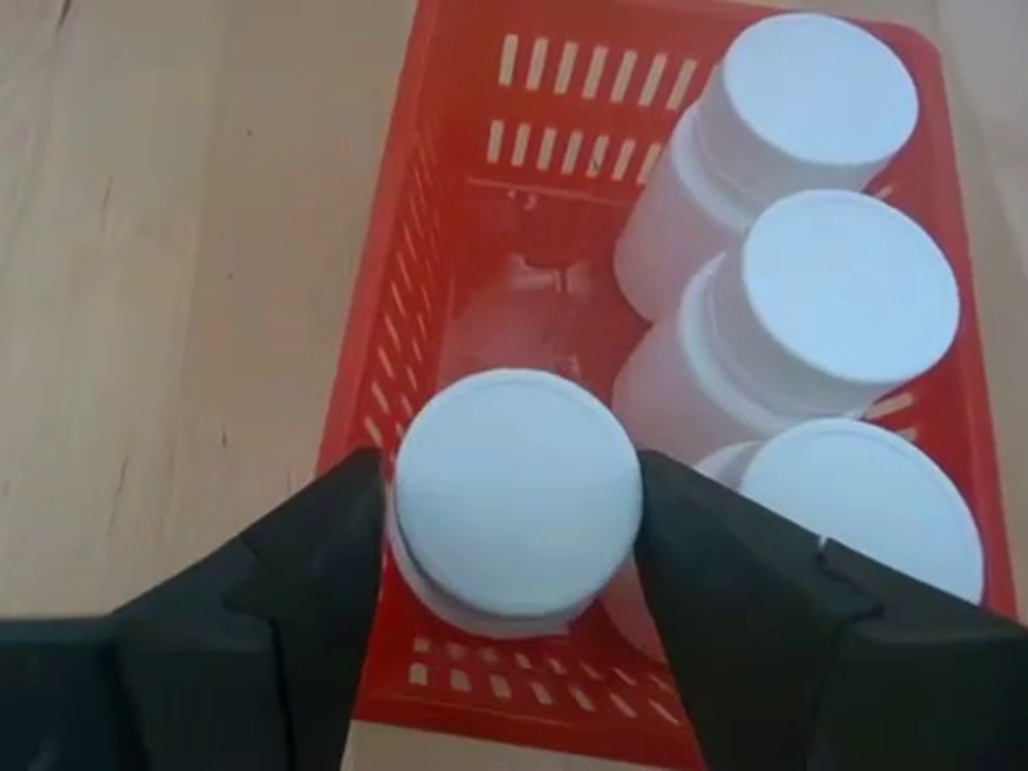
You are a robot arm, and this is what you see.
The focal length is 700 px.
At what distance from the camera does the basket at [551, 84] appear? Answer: 6.7 inches from the camera.
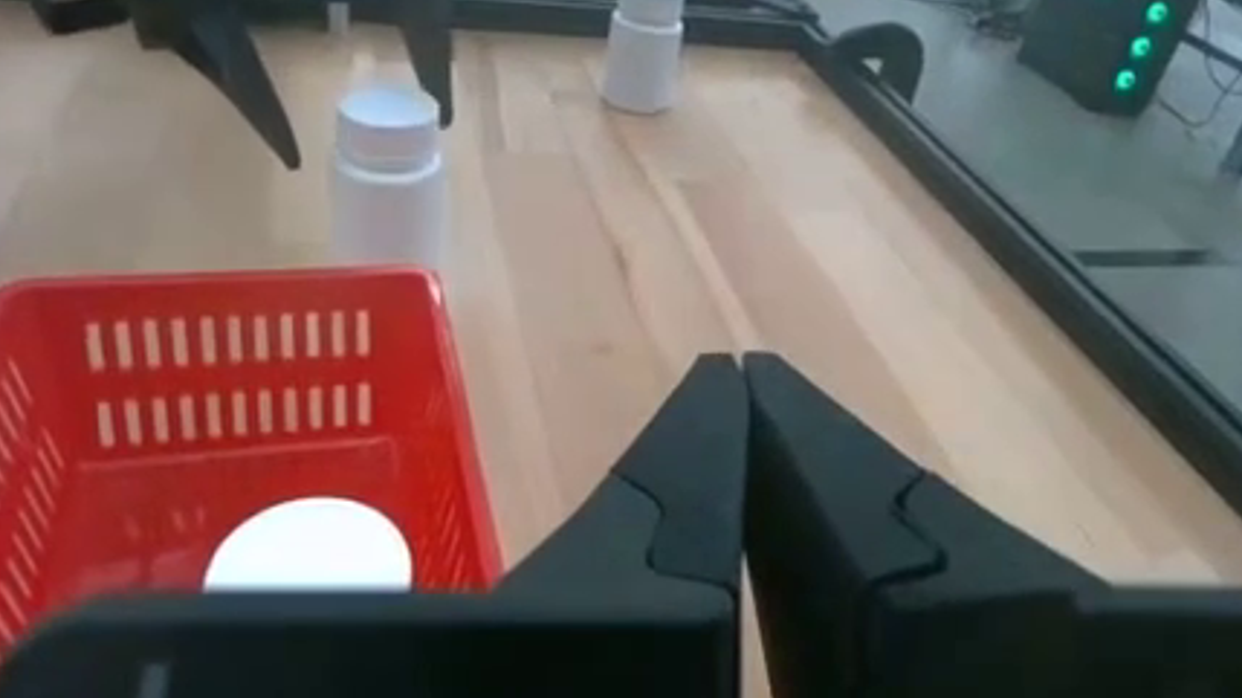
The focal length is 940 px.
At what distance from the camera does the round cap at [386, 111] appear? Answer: 13.2 inches from the camera.
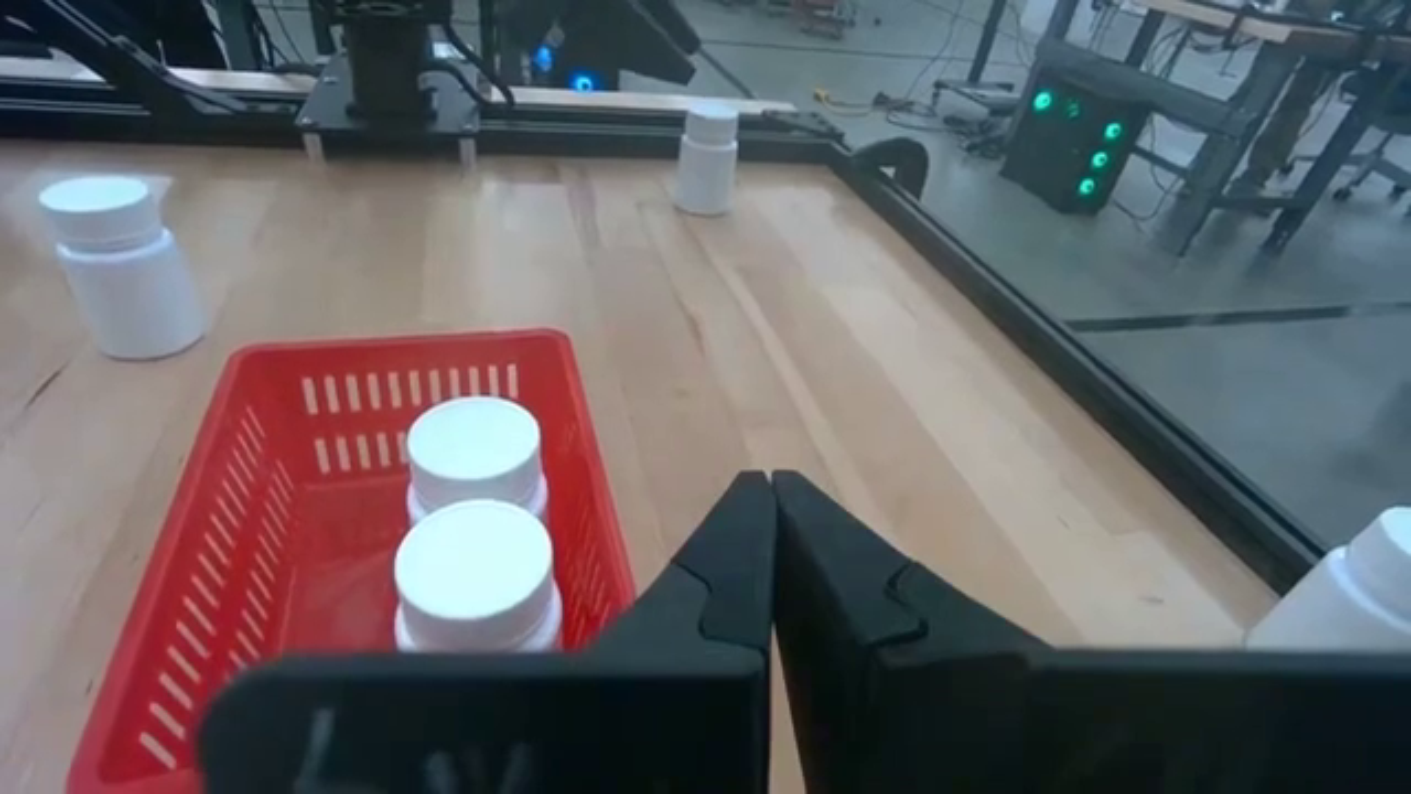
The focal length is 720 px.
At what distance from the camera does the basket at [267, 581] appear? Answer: 8.7 inches from the camera.
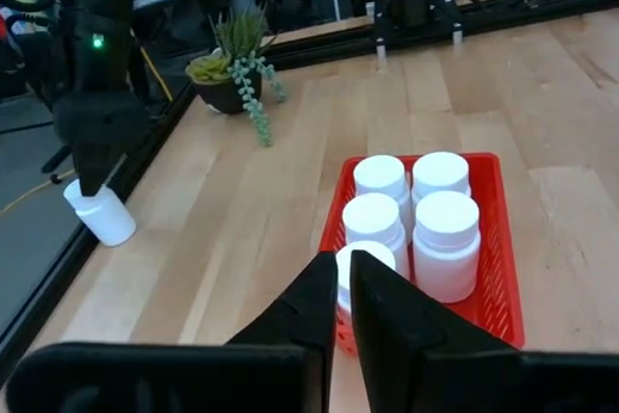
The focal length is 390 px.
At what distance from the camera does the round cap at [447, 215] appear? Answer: 8.8 inches from the camera.
